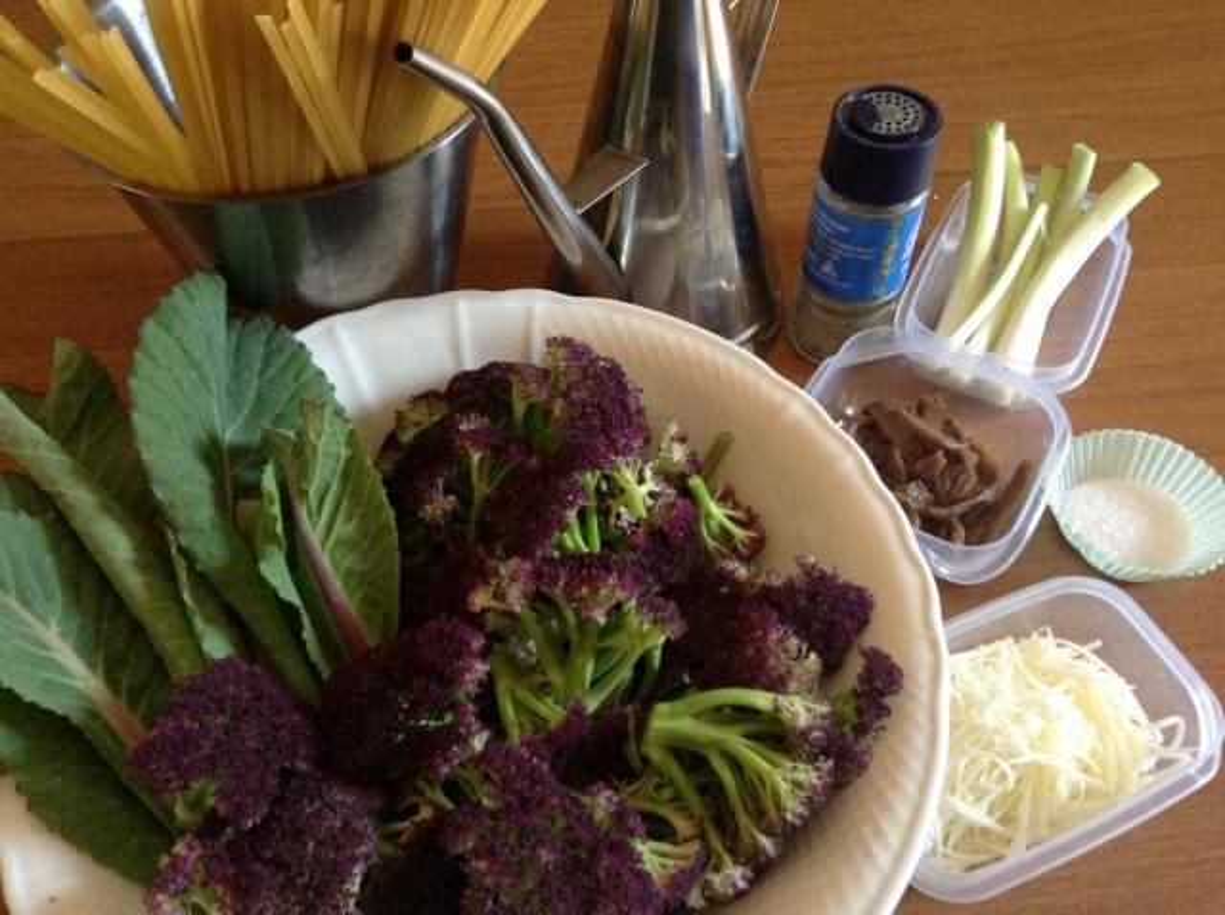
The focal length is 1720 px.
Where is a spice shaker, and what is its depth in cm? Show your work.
Position in the image: (864, 215)
Edges: (820, 360), (902, 87)
Size in pixels = √((902 - 820)² + (360 - 87)²) = 285 px
Physical size ≈ 10.5 cm
Distance = focal length · physical size / size in pixels = 1720 · 10.5 / 285 = 63.4 cm
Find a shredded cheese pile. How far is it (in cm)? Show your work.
Position in the image: (1040, 747)
Edges: (931, 850), (1122, 678)
Size in pixels = √((1122 - 931)² + (850 - 678)²) = 257 px
Physical size ≈ 8.8 cm
Distance = focal length · physical size / size in pixels = 1720 · 8.8 / 257 = 58.9 cm
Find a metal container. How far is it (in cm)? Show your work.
Position in the image: (326, 232)
Edges: (169, 247), (464, 213)
Size in pixels = √((464 - 169)² + (247 - 213)²) = 297 px
Physical size ≈ 10.2 cm
Distance = focal length · physical size / size in pixels = 1720 · 10.2 / 297 = 59.1 cm
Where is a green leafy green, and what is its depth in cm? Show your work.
Position in the image: (221, 443)
Edges: (194, 278), (305, 699)
Size in pixels = √((305 - 194)² + (699 - 278)²) = 435 px
Physical size ≈ 13.9 cm
Distance = focal length · physical size / size in pixels = 1720 · 13.9 / 435 = 55.0 cm
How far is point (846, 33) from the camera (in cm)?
80.4
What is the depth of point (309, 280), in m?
0.60
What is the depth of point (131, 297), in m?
0.70
